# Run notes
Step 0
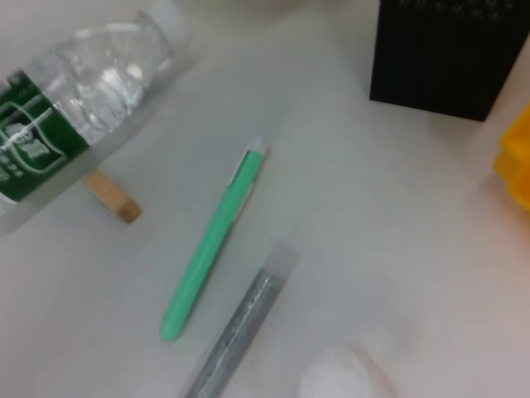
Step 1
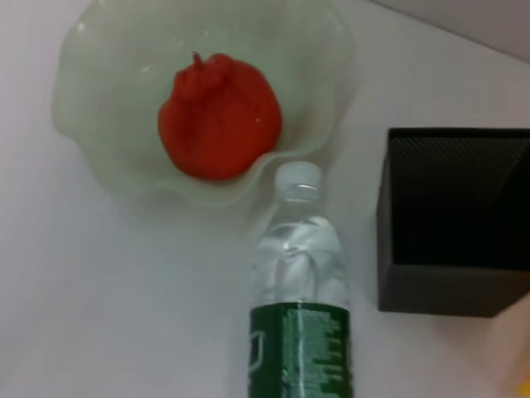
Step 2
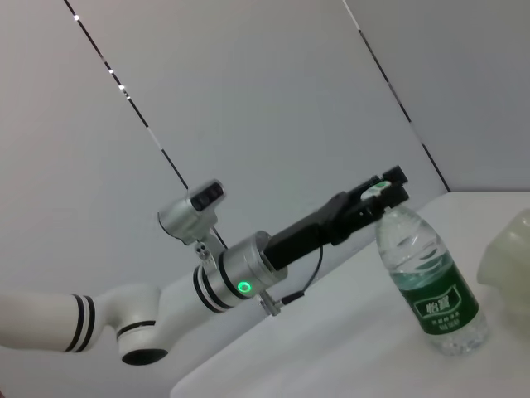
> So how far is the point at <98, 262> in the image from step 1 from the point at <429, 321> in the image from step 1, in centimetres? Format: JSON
{"answer_cm": 23}
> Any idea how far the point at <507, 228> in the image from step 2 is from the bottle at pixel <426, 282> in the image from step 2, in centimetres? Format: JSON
{"answer_cm": 14}
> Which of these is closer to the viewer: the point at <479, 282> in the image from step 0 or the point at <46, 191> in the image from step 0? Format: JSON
{"answer": "point at <479, 282> in the image from step 0"}
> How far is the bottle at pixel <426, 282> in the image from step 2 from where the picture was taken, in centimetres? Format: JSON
{"answer_cm": 47}
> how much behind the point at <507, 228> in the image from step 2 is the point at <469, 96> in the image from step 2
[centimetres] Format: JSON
{"answer_cm": 19}
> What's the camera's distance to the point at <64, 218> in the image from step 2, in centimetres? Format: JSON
{"answer_cm": 79}
